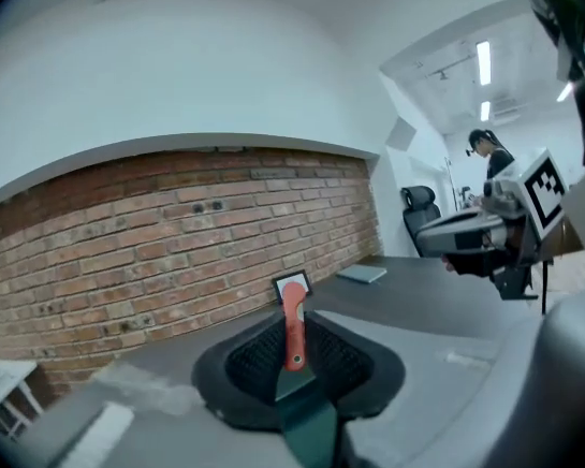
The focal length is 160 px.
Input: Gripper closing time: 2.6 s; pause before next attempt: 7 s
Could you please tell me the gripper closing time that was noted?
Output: 2.6 s
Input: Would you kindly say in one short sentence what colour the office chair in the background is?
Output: The office chair is black.
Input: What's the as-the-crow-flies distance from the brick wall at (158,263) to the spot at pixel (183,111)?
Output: A string stretched from the brick wall at (158,263) to the spot at pixel (183,111) would measure 20.5 in.
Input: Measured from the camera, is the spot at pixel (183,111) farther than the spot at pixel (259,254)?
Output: No.
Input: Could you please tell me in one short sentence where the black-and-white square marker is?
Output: The black-and-white square marker is on the white device at the right.
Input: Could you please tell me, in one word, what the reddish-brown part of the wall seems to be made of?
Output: Brick
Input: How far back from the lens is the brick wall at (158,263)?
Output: The brick wall at (158,263) sits 18.0 in from the camera.
